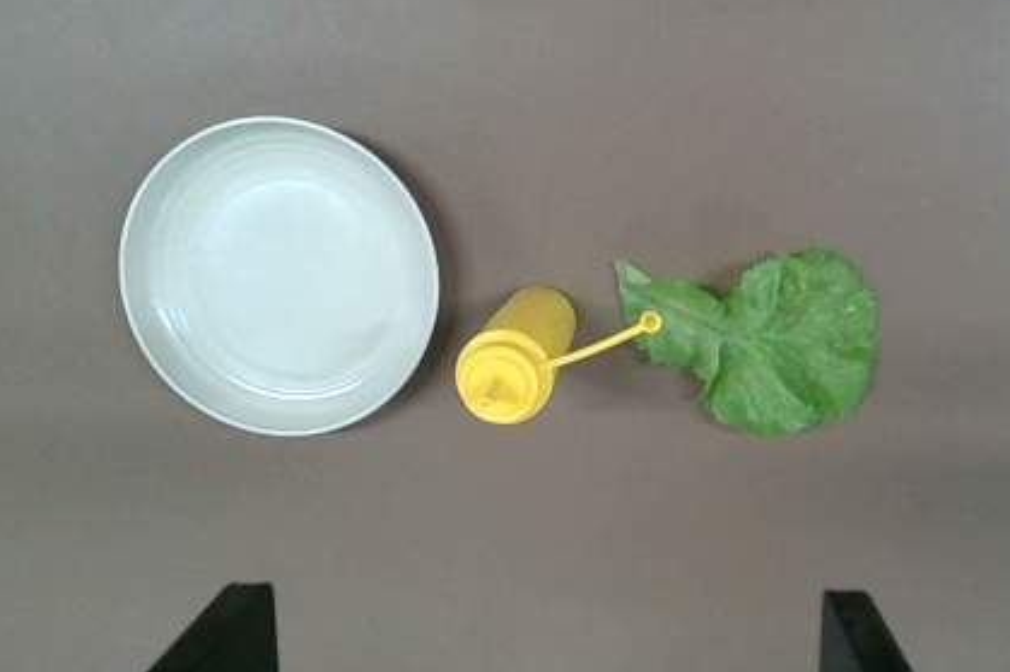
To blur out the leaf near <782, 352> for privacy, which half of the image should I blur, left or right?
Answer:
Right
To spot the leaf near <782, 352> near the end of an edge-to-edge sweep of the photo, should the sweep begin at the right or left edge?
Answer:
Left
